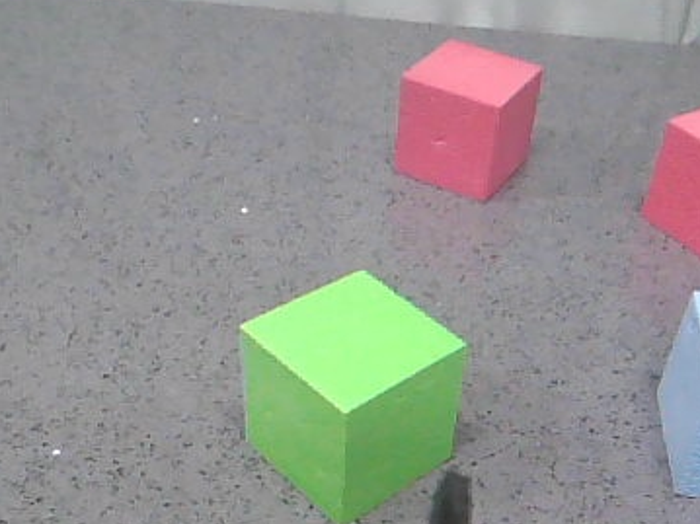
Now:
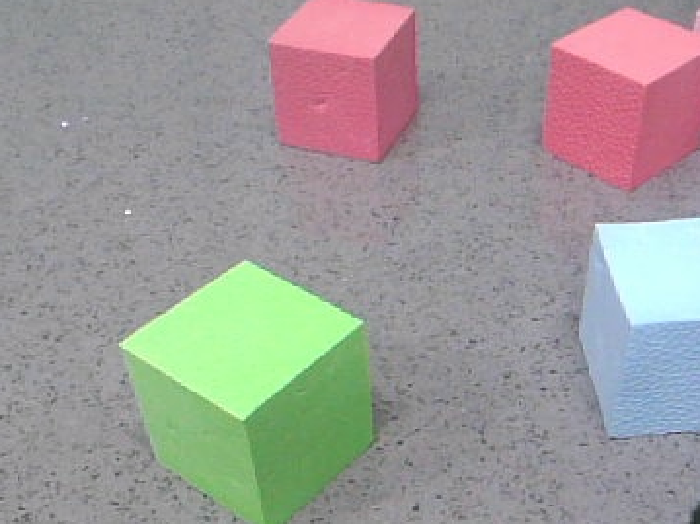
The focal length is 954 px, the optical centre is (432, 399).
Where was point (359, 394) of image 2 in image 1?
[448, 411]
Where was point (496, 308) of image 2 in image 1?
[579, 356]
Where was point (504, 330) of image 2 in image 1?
[584, 376]
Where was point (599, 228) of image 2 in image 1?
[696, 296]
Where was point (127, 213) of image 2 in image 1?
[244, 210]
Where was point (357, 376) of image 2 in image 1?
[450, 393]
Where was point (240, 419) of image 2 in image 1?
[343, 413]
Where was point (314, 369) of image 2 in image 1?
[416, 378]
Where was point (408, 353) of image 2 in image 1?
[491, 383]
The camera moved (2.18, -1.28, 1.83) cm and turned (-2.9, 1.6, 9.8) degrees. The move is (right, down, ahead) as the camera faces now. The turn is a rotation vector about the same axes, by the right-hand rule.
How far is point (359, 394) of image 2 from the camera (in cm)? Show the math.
Same point in image 1: (448, 411)
Lens distortion: small
Without the rotation = (448, 411) rotated by (2.9, -1.6, -9.8) degrees = (419, 362)
Shift in x = 419 - 359 = 60 px
Pixels from centre = 419 - 432 = -13 px
Depth = (focal length * move right - pixels from centre * move ahead) / shift = (954 * 2.18 - (-13) * 1.83) / 60 = (2079.72 - (-23.79)) / 60 = 2103.51 / 60 = 35.1 cm
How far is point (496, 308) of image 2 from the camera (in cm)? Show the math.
Same point in image 1: (579, 356)
Lens distortion: small
Without the rotation = (579, 356) rotated by (2.9, -1.6, -9.8) degrees = (539, 286)
Shift in x = 539 - 496 = 43 px
Pixels from centre = 539 - 432 = 107 px
Depth = (focal length * move right - pixels from centre * move ahead) / shift = (954 * 2.18 - 107 * 1.83) / 43 = (2079.72 - 195.81) / 43 = 1883.91 / 43 = 43.8 cm
